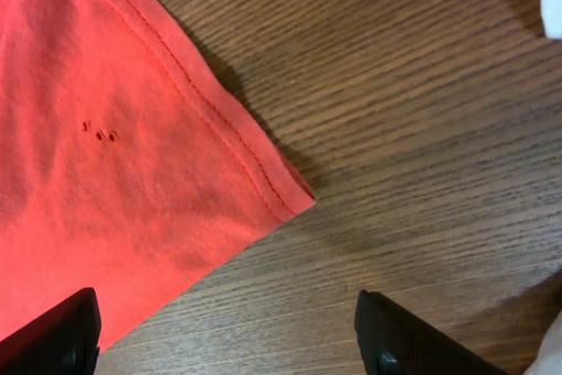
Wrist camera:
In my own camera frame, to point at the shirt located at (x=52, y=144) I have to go up.
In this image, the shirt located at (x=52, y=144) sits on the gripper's left.
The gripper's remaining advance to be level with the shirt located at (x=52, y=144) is 8 centimetres.
